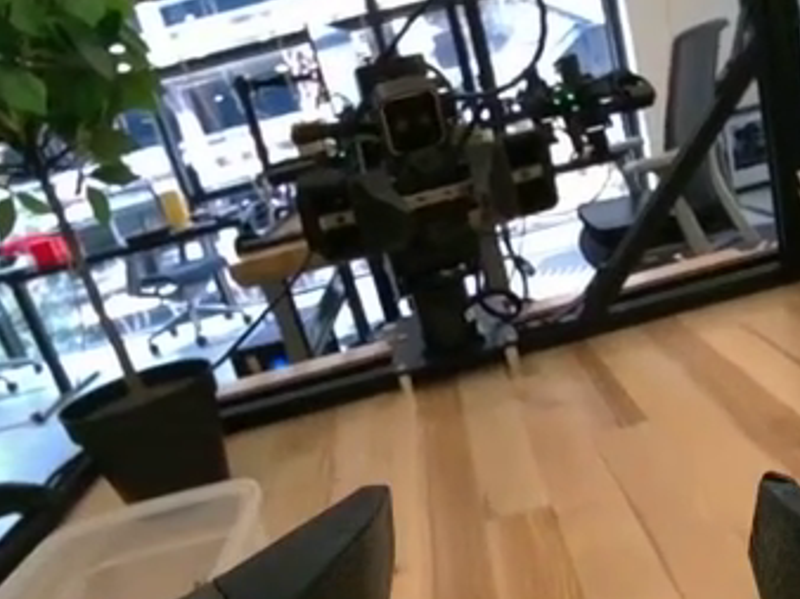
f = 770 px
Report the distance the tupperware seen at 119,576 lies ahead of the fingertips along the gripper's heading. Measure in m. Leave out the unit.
0.260

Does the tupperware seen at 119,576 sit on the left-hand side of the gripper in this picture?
Yes

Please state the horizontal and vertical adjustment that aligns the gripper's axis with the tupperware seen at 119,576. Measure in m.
left 0.217, then down 0.188

